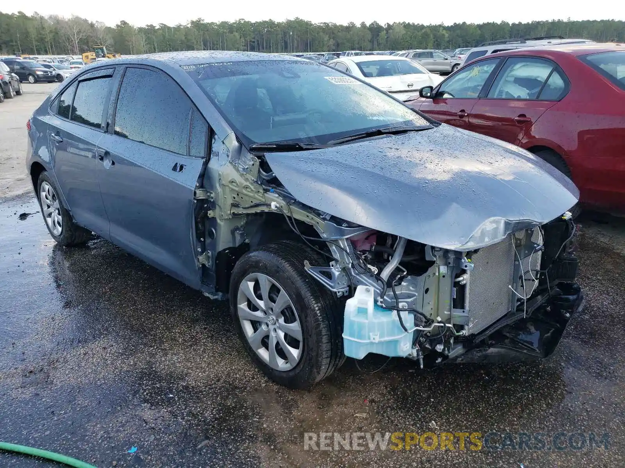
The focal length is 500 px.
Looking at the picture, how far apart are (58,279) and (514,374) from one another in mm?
3732

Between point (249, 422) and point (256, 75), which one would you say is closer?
point (249, 422)

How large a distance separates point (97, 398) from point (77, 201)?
211 centimetres

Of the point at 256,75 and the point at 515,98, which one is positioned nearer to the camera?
the point at 256,75

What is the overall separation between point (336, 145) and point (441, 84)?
368 centimetres

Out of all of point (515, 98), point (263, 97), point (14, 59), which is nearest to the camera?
point (263, 97)

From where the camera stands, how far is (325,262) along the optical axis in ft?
8.46

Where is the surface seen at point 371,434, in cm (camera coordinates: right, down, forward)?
(29, 98, 243)

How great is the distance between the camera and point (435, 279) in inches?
92.0

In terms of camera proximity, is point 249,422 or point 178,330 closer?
point 249,422

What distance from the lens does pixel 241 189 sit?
276 centimetres

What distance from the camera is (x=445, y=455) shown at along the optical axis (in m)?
2.27

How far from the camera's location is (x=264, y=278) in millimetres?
2678

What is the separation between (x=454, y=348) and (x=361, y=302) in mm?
550

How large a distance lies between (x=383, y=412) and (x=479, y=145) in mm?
1722

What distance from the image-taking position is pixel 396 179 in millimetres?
2463

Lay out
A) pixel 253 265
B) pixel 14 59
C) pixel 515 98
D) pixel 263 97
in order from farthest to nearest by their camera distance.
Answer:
pixel 14 59 > pixel 515 98 > pixel 263 97 > pixel 253 265

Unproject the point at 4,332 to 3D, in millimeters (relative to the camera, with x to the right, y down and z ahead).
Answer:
(-2186, 700, 3531)

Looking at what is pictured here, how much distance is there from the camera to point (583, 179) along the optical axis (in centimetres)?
439

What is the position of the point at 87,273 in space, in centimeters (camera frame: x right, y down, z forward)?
(-201, 36, 446)

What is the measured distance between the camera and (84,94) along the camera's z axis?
13.9 feet

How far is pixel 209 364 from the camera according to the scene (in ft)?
9.97

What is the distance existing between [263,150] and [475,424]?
1.82 metres
